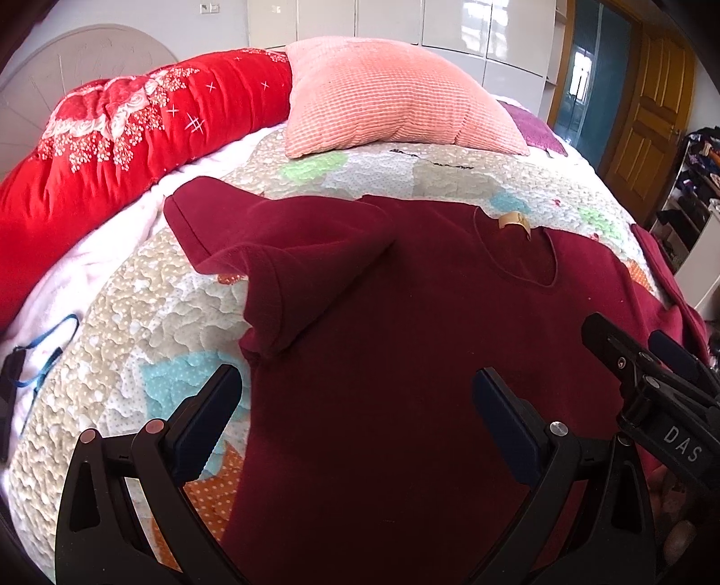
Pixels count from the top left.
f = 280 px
Could you check if pixel (592, 248) is closer to the camera than 100 mm?
Answer: no
Could you check if pixel (366, 243) is closer to the camera than 100 mm?
Answer: no
Could you check if pixel (559, 285) is closer to the camera than 400 mm?
Answer: yes
Could you check if pixel (251, 353) is closer to the camera than 300 mm?
Answer: yes
Could you check if pixel (431, 482) is closer to the camera than 50 mm?
Answer: no
Could you check if pixel (394, 369) is closer to the camera than 110 mm?
Answer: no
